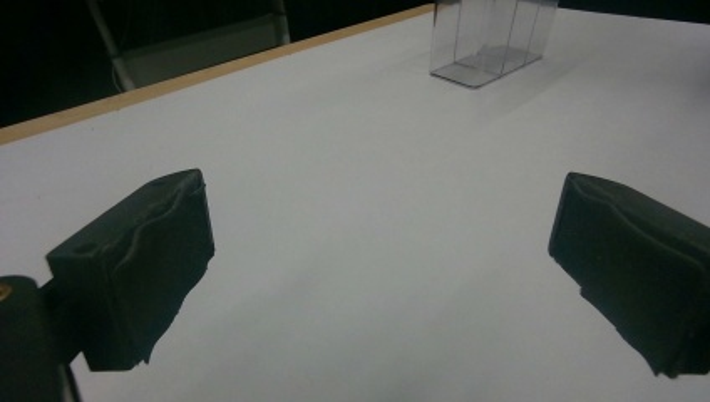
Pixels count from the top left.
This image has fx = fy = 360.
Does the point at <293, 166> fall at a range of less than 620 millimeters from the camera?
Yes.
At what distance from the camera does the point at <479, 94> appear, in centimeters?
Looking through the camera, the point at <479, 94> is about 34.0 centimeters away.
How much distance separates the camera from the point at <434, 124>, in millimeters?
The point at <434, 124> is at a depth of 304 millimeters.
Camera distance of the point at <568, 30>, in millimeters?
The distance from the camera to the point at <568, 30> is 473 millimeters.
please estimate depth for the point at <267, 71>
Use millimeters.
The point at <267, 71> sits 412 millimeters from the camera.
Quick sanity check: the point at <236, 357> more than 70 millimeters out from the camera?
Yes.
